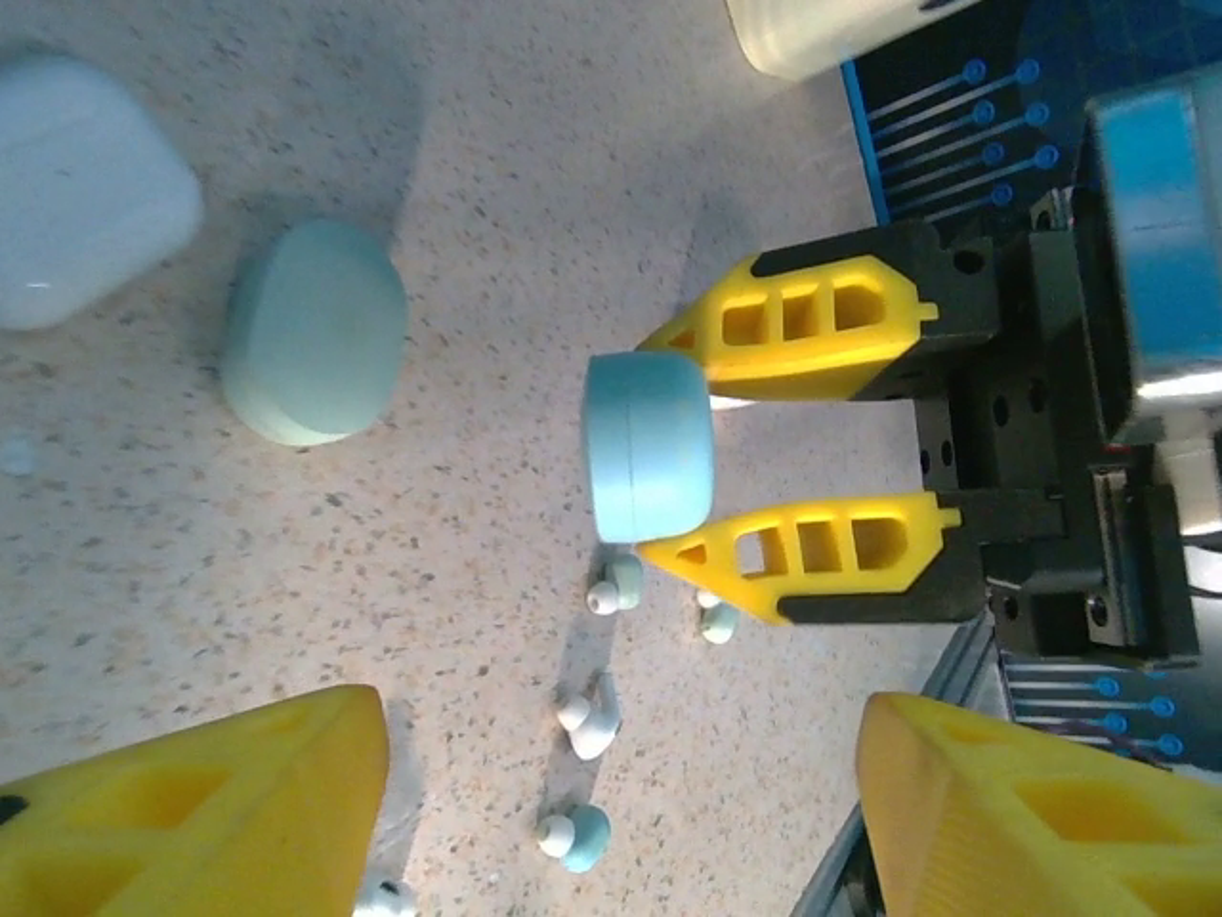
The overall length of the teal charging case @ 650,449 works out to 0.04 meters.
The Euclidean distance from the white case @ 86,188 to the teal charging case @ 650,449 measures 0.13 meters.
